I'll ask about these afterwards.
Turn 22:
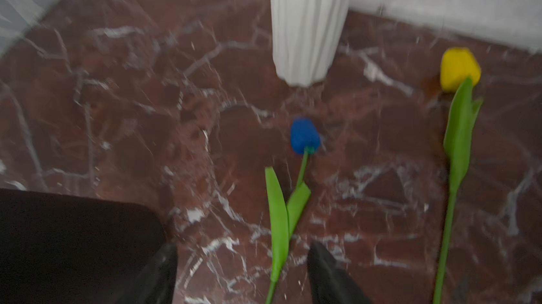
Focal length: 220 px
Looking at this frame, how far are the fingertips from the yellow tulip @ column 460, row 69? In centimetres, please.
From the fingertips, the distance to the yellow tulip @ column 460, row 69 comes to 32.2 cm.
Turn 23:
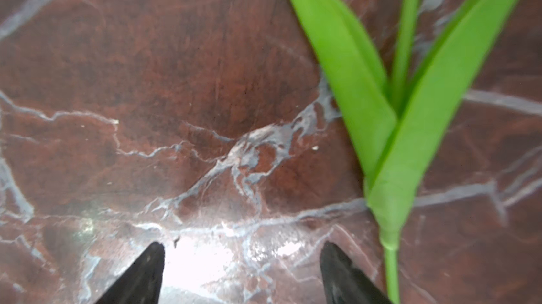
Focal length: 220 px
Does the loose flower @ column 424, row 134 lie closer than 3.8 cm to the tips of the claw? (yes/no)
No
